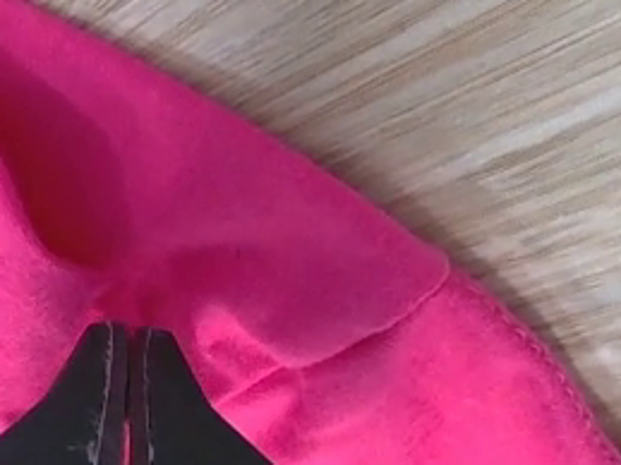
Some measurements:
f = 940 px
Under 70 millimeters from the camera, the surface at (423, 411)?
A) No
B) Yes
A
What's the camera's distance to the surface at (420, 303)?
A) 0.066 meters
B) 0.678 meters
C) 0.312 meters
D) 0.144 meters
D
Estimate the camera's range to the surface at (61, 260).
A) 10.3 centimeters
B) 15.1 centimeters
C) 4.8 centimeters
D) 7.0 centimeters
B
